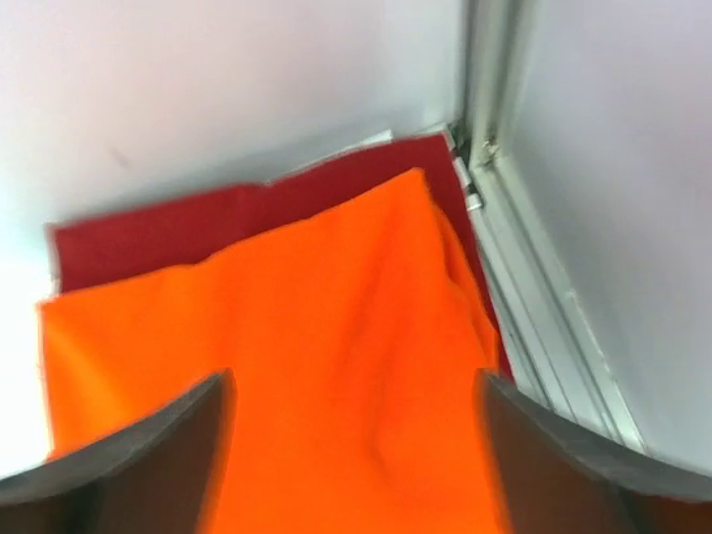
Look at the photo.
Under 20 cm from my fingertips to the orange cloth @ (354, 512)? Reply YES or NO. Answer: YES
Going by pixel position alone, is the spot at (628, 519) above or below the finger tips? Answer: below
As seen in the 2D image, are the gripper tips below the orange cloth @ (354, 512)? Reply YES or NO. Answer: NO
